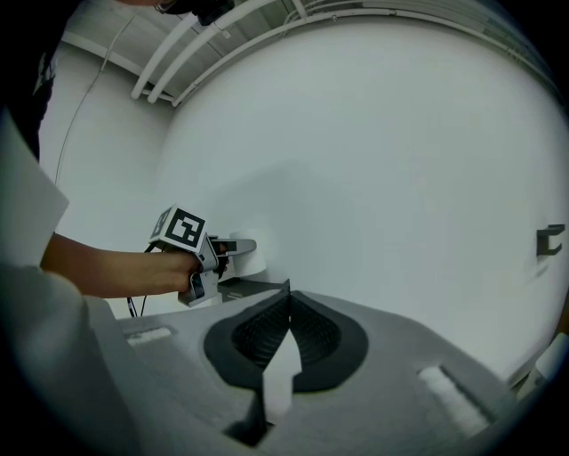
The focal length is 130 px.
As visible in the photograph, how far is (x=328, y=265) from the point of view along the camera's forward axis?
311 mm

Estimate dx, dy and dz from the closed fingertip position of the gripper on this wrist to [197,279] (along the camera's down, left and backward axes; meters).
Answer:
(0.039, 0.145, -0.092)

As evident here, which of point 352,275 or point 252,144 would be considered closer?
point 352,275

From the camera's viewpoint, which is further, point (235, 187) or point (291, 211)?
point (235, 187)

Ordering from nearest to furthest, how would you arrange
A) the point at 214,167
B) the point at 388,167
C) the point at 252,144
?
the point at 388,167 < the point at 252,144 < the point at 214,167

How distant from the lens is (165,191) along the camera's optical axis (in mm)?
706

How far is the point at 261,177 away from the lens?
0.401m

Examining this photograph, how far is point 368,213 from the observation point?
284mm

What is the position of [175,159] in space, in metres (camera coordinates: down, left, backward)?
(-0.441, 0.739, -0.697)

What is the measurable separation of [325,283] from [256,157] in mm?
436

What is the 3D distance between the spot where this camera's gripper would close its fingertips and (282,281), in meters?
0.266

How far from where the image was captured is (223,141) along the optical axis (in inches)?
19.62

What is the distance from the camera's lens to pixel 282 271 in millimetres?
356

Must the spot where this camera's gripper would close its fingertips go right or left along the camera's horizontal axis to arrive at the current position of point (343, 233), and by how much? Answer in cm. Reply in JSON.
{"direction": "right", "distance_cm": 14.4}

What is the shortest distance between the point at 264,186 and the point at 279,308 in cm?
35.9

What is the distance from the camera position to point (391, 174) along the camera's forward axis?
264mm

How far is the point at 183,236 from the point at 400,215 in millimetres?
431

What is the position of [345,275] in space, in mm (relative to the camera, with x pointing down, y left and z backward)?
(119, -142, -294)

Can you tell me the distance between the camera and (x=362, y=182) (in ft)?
0.959

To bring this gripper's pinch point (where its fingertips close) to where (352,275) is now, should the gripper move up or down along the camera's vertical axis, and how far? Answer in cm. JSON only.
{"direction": "down", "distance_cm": 6.5}

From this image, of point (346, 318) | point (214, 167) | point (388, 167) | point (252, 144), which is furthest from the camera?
point (214, 167)

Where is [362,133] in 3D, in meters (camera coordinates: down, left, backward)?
(-0.251, -0.207, -0.293)

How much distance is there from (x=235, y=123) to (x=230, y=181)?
0.288 m

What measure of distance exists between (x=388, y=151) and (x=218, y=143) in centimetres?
63.9

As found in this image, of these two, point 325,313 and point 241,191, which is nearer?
point 325,313

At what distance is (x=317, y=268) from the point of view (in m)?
0.321

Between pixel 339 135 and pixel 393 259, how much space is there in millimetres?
347
